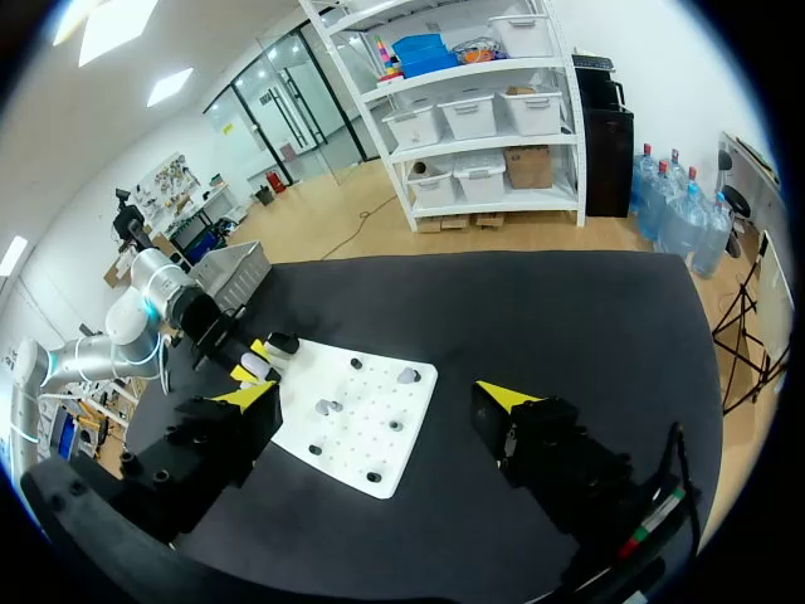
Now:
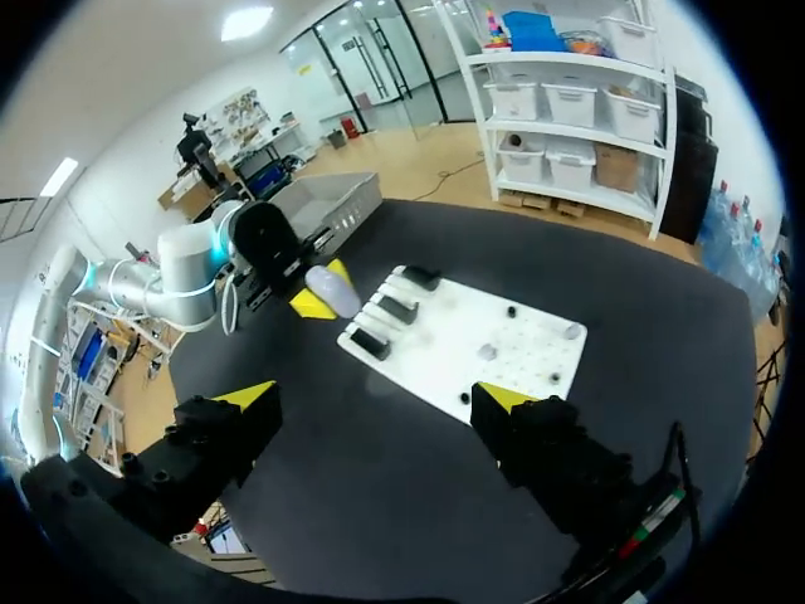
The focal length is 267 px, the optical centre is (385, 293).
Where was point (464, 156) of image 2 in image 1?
[384, 192]
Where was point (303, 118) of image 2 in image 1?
[231, 179]
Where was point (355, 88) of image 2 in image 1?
[277, 141]
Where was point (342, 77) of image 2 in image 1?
[263, 131]
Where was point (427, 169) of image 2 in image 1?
[348, 212]
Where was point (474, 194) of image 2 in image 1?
[392, 230]
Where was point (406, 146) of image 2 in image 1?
[329, 192]
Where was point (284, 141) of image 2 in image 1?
[215, 205]
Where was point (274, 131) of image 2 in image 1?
[205, 196]
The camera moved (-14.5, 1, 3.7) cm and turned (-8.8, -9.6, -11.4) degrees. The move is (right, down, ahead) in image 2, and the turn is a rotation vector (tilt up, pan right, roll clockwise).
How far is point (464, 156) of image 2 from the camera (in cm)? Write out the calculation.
Same point in image 1: (384, 192)
Lens distortion: too large to triangulate
Estimated depth ~ 222.4 cm
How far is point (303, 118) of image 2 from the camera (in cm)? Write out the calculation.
Same point in image 1: (231, 179)
Lens distortion: too large to triangulate
Estimated depth ~ 369.6 cm
